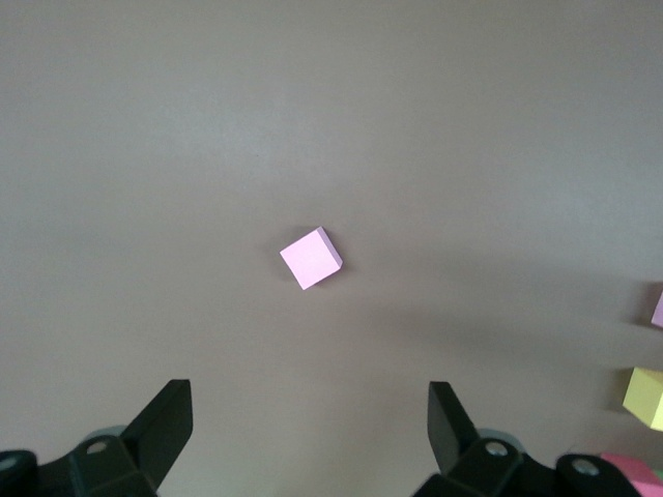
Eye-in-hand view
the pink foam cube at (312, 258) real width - 6 cm
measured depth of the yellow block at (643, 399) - 56 cm
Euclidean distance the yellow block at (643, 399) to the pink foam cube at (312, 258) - 51 cm
